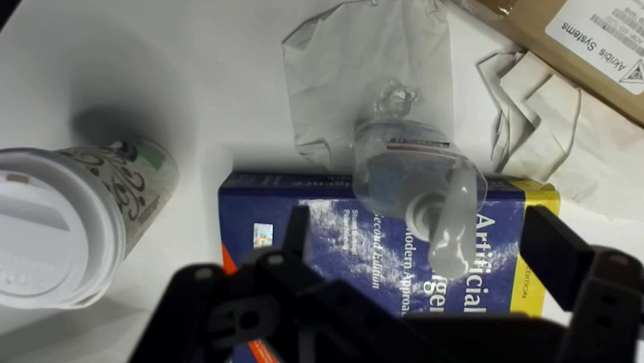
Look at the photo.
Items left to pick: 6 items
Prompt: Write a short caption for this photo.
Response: Pump bottle, textbook and cup on white surface

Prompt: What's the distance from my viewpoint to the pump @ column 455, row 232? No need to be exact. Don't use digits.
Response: Fifteen centimetres.

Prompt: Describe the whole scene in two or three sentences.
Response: A clear pump bottle stands in the middle of a white surface, beside a mostly blue book about artificial intelligence. A patterned paper cup with a white lid is on the left, while crumpled paper and a labelled cardboard box are at the upper right. Dark gripper parts cover the bottom of the view.

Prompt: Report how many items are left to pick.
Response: 6 items

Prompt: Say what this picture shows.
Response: A robot gripper's view of a white surface holding a clear pump bottle, a blue textbook, a disposable cup with a white lid, a cardboard box and some crumpled paper.

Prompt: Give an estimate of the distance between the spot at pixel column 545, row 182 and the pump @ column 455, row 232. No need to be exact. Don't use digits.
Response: Nineteen centimetres.

